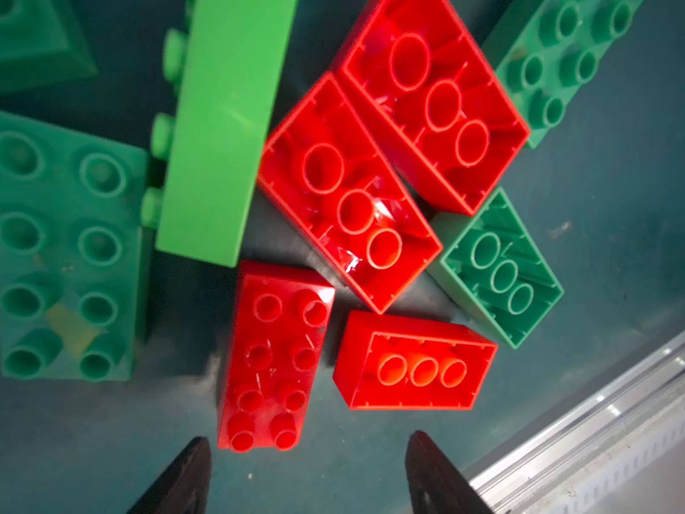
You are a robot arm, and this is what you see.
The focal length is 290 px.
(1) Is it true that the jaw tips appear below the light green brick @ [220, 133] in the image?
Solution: yes
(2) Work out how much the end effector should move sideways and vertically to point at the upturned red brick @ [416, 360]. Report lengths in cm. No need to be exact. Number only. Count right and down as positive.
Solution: [5, -1]
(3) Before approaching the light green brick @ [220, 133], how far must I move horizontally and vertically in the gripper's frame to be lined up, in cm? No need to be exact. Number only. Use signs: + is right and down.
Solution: [-2, -9]
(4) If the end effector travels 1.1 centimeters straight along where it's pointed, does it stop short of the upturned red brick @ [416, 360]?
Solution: yes
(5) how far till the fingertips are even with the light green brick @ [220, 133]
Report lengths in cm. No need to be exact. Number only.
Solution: 1
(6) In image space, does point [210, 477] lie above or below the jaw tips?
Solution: below
